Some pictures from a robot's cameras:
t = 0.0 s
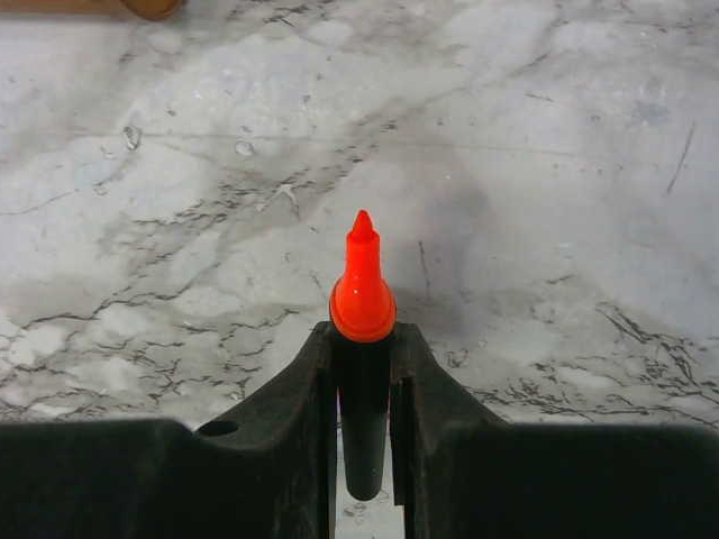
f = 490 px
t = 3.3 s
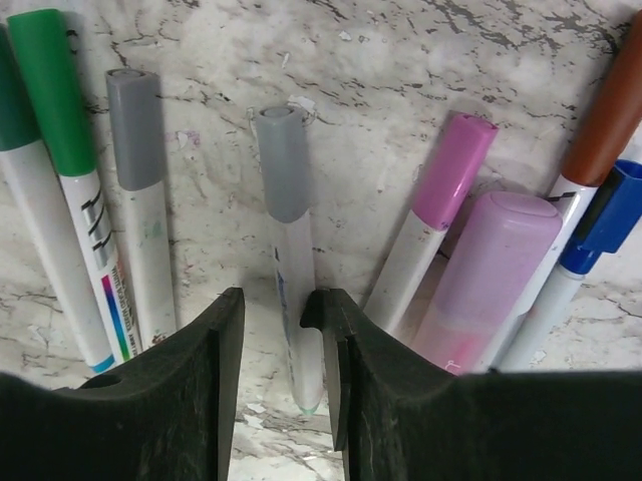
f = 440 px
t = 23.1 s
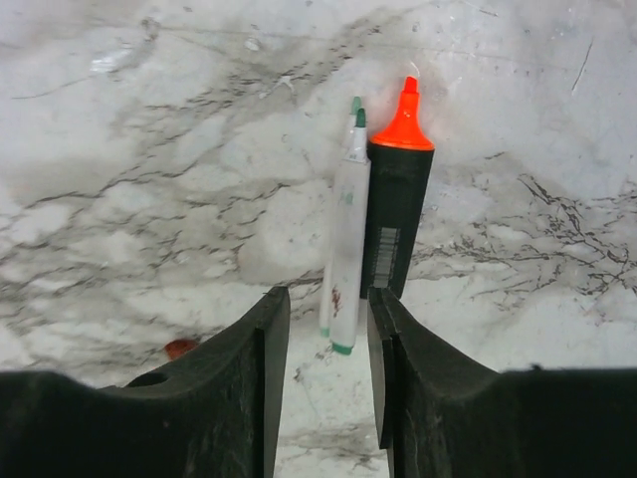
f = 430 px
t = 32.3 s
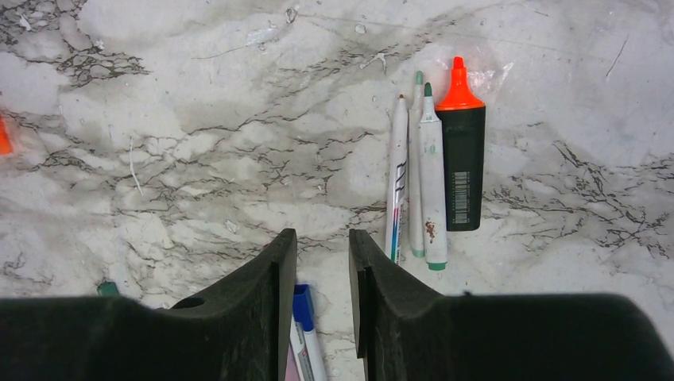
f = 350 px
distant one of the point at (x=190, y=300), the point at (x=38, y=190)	The point at (x=38, y=190)
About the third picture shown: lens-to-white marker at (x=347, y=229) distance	0.19m
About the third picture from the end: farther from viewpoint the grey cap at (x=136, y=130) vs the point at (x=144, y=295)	The point at (x=144, y=295)
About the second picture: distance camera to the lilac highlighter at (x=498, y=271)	0.12m
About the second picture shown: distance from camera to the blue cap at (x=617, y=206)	0.12m
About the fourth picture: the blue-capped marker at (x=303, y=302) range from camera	0.24m
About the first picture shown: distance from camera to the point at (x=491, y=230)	0.15m
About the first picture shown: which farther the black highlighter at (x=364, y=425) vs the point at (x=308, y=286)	The point at (x=308, y=286)
